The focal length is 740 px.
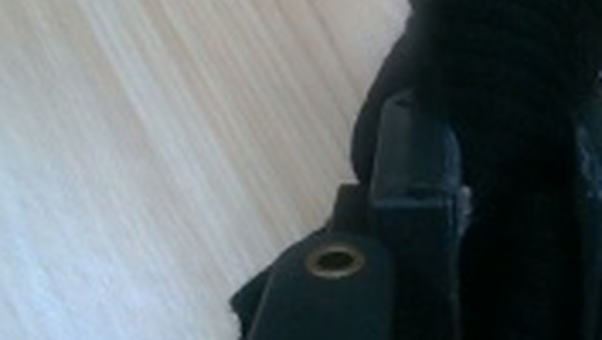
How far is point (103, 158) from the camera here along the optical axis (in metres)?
0.148

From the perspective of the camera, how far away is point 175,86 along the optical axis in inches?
5.99

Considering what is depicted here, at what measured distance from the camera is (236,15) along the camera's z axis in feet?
0.516

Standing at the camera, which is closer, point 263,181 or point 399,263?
point 399,263

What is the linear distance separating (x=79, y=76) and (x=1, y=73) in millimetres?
16

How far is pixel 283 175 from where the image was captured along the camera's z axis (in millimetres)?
141

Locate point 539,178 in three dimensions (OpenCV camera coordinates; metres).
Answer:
(0.029, 0.001, 0.086)

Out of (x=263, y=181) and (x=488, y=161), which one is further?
(x=263, y=181)

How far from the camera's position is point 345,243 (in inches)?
2.96

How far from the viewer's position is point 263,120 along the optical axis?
0.480ft

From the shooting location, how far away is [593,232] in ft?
0.245

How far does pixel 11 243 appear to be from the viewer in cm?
14.4

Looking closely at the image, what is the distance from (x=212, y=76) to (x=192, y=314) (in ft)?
0.155

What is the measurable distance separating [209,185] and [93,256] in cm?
2.3

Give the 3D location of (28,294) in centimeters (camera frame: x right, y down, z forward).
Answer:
(-4.6, 2.1, 14.0)

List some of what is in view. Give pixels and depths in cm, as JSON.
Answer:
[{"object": "black sock", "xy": [508, 28], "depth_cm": 9.1}]

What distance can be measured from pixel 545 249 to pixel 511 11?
0.031 metres
